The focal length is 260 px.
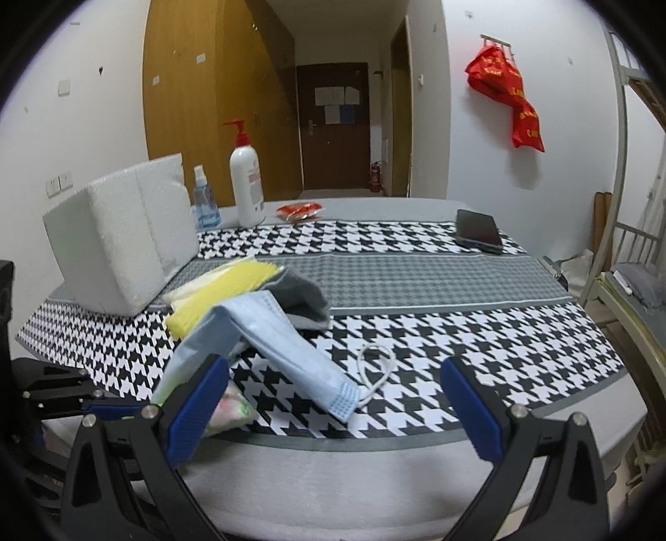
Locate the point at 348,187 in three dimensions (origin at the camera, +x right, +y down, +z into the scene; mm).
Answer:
(233, -1488, 3783)

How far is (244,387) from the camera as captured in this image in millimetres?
166

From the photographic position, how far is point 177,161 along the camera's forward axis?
0.281m

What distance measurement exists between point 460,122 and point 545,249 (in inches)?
42.46

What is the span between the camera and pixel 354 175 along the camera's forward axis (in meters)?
3.678

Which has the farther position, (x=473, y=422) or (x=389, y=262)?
(x=389, y=262)

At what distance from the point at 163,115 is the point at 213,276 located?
163.7cm

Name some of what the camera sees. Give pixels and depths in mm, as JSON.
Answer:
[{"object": "mask", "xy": [267, 329], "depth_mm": 123}]

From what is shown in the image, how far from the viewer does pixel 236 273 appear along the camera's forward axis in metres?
0.248

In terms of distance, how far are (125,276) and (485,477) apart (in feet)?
1.172

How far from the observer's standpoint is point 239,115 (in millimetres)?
1398

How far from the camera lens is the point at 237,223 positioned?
0.467m

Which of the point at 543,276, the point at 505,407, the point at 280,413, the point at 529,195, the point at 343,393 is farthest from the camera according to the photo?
the point at 529,195

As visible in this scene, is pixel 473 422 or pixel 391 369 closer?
pixel 473 422

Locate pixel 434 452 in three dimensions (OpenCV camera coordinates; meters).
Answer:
(0.060, 0.100, 0.118)

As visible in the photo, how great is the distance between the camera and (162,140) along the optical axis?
117.4 cm

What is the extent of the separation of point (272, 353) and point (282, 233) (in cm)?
30.7

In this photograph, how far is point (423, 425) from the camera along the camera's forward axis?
13.6 centimetres
